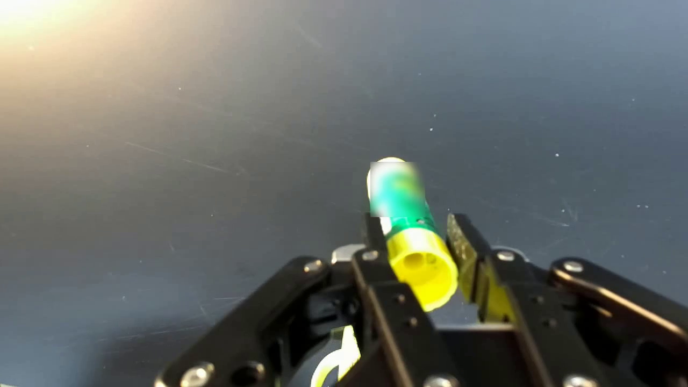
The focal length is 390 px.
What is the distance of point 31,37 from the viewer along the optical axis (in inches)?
14.05

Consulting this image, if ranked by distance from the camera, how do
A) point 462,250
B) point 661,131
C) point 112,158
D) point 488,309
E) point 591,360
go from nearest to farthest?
1. point 591,360
2. point 488,309
3. point 462,250
4. point 661,131
5. point 112,158

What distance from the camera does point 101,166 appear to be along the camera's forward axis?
0.403m

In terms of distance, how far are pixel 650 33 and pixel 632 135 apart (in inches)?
3.40

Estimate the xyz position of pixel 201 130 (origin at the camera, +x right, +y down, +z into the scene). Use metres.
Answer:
(-0.140, -0.062, 0.381)

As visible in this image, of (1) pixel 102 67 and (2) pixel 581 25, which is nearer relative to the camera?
(2) pixel 581 25

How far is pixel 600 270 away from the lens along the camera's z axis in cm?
11.8

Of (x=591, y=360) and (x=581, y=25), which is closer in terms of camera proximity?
(x=591, y=360)

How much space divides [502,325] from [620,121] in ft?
1.123

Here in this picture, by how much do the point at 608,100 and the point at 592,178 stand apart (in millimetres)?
74

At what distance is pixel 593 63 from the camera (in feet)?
1.104

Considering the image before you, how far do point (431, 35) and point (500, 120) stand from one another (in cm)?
9.9

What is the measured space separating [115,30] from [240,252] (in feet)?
0.797

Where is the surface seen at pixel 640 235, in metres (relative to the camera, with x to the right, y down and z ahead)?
(0.296, 0.041, 0.397)

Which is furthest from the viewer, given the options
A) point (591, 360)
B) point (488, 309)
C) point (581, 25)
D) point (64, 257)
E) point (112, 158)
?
point (64, 257)

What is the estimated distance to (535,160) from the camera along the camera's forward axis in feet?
1.224

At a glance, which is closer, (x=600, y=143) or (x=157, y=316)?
(x=600, y=143)

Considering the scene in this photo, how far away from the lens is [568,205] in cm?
38.9

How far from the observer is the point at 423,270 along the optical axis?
160 millimetres

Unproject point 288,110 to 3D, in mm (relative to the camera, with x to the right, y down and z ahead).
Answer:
(-54, -79, 369)

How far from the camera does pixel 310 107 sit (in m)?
0.366

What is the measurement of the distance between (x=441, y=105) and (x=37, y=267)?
0.486m

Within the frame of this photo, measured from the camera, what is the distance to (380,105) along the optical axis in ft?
1.185
